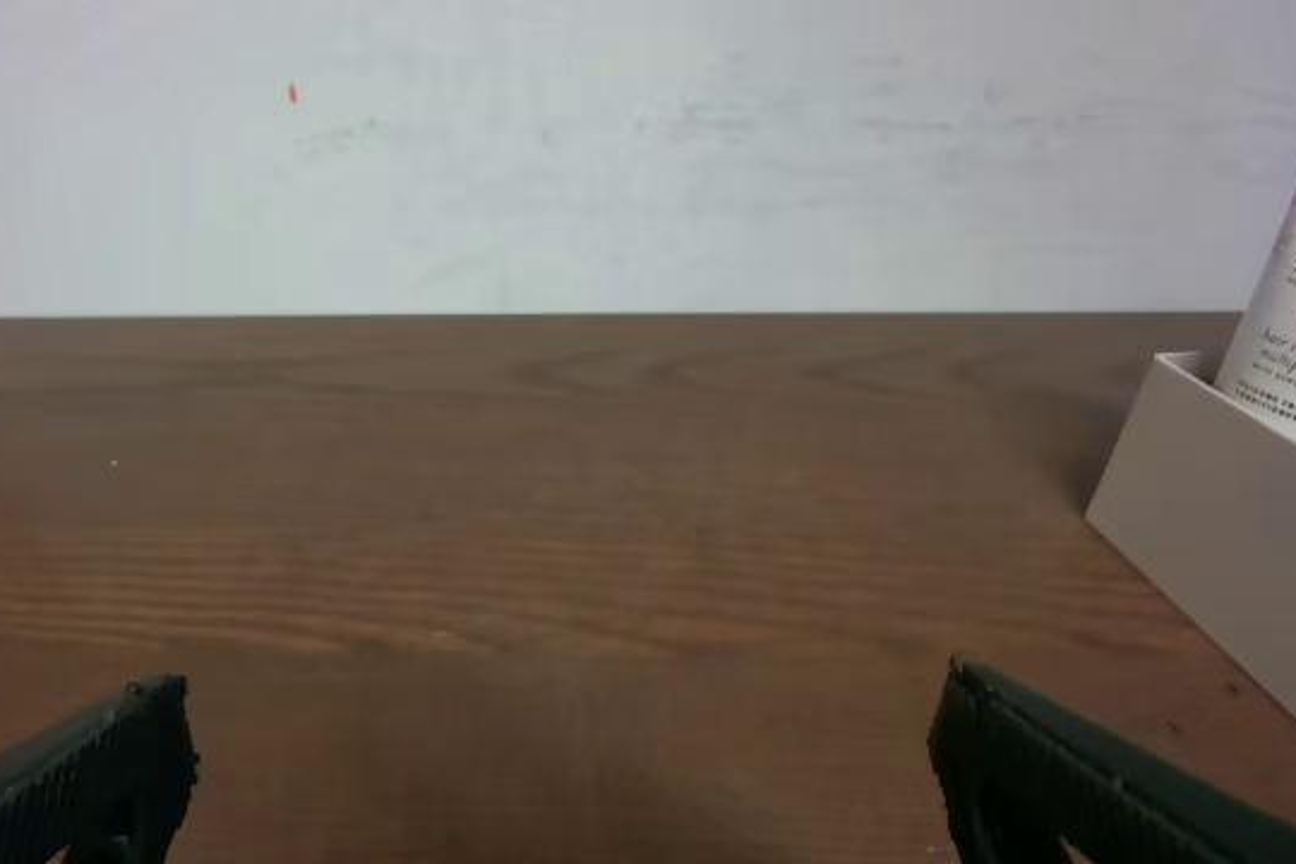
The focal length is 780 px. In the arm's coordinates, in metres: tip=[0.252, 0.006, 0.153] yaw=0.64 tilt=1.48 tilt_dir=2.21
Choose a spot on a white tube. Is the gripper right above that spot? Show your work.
White tube: pixel (1266, 370)
Spot straight below the gripper: below the image
Error right in the image ≈ 0.274 m
Error up in the image ≈ 0.201 m
Image right, in the arm's axes = (cos(yaw), sin(yaw)) = (cos(0.64), sin(0.64)) = (0.802, 0.597)
Image up, in the arm's axes = (-sin(yaw), cos(yaw)) = (-0.597, 0.802)
Move = error right × image right + error up × image up = 0.274 × (0.802, 0.597) + 0.201 × (-0.597, 0.802) = (0.100, 0.325) m
Goal = tip + move = (0.252, 0.006) + (0.100, 0.325) = (0.352, 0.331) m
Length of the move = √(0.100² + 0.325²) = 0.340 m
Lined up (within 0.02 m)? 0.340 ≥ 0.02, so no
